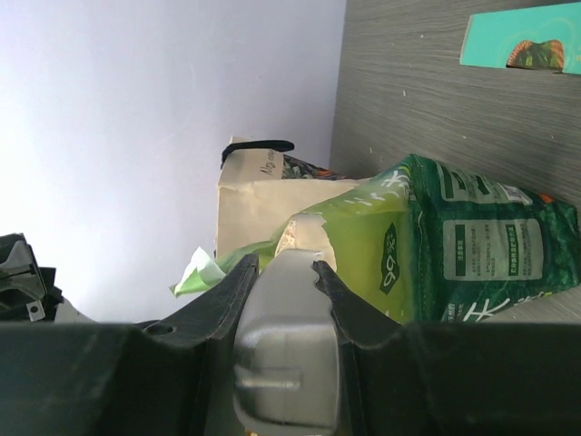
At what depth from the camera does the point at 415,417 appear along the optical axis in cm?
3.6

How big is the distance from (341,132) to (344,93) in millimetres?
77

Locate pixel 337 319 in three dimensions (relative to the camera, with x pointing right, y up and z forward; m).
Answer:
(0.010, -0.023, 0.080)

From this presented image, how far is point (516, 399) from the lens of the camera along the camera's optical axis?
3.0 centimetres

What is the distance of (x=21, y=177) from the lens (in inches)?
29.60

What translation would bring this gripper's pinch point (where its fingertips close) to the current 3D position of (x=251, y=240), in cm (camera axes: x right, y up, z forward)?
(-6.1, -1.7, 40.8)

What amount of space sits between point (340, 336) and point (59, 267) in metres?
0.985

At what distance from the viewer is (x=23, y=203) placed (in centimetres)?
77.5

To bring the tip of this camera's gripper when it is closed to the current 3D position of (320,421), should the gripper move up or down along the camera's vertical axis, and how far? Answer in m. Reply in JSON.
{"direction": "down", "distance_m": 0.024}

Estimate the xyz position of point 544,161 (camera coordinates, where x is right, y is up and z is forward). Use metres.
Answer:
(0.207, 0.046, 0.289)

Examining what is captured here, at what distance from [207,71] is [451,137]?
1.770 ft

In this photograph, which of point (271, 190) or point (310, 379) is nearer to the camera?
point (310, 379)

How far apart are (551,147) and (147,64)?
70.5 cm

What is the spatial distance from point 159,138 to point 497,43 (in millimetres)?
680

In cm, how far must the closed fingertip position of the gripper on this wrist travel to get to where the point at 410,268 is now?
13.7

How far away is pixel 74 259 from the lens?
0.859 metres

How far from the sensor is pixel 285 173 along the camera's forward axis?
641 millimetres

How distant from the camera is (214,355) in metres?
0.060

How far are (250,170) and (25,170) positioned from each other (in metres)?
0.518

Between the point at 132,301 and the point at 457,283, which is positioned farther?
the point at 132,301

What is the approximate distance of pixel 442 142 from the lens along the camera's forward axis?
1.369 ft

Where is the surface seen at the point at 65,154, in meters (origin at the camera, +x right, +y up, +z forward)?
(-0.483, 0.134, 0.752)

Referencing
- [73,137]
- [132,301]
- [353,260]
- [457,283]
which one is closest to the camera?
[353,260]

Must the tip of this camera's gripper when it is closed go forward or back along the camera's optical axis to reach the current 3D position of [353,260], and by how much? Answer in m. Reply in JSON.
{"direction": "forward", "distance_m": 0.084}

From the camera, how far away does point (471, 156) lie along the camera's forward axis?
1.218ft

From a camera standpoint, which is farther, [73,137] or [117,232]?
[117,232]

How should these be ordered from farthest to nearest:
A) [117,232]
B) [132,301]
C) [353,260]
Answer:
[132,301], [117,232], [353,260]
